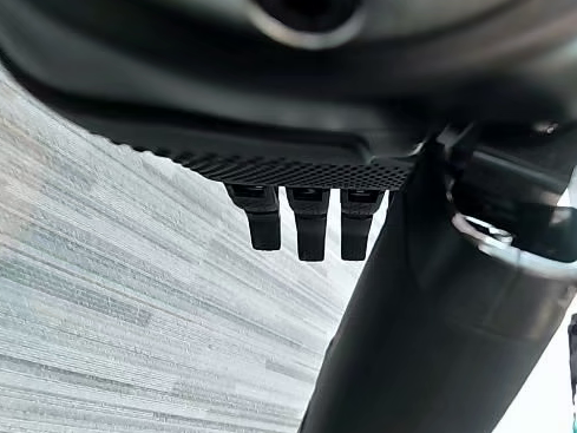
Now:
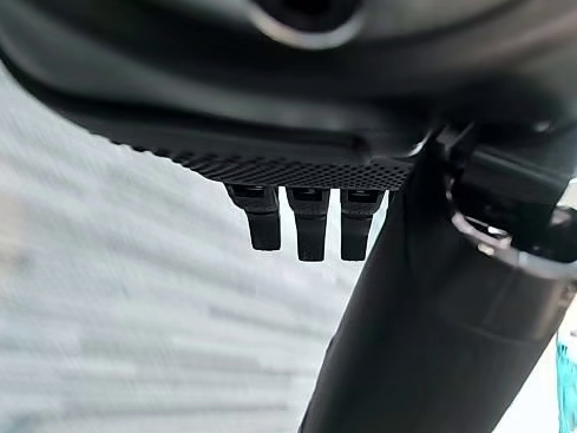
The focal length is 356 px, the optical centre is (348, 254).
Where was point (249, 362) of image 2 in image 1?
[292, 413]
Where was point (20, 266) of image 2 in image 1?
[142, 323]
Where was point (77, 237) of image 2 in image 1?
[183, 301]
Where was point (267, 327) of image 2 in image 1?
[309, 381]
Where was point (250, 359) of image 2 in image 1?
[293, 410]
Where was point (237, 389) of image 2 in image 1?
out of view
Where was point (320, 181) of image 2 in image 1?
on the gripper
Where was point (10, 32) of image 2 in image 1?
on the gripper
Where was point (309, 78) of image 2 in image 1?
on the gripper
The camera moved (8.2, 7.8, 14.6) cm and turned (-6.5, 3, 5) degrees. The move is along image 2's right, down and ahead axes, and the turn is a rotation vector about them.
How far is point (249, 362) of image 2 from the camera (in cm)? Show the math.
Match in image 1: (292, 413)
Lens distortion: small
Without the rotation = (292, 413) rotated by (6.5, -3, -5) degrees = (288, 373)
Disparity in x = 288 - 249 = 39 px
Pixels from centre = 288 - 348 = -60 px
Depth = (focal length * move right - pixels from centre * move ahead) / disparity = (356 * 8.2 - (-60) * 14.6) / 39 = (2919.2 - (-876)) / 39 = 3795.2 / 39 = 97.3 cm
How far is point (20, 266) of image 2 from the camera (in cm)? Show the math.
Match in image 1: (142, 323)
Lens distortion: small
Without the rotation = (142, 323) rotated by (6.5, -3, -5) degrees = (126, 302)
Disparity in x = 126 - 20 = 106 px
Pixels from centre = 126 - 348 = -222 px
Depth = (focal length * move right - pixels from centre * move ahead) / disparity = (356 * 8.2 - (-222) * 14.6) / 106 = (2919.2 - (-3241.2)) / 106 = 6160.4 / 106 = 58.1 cm
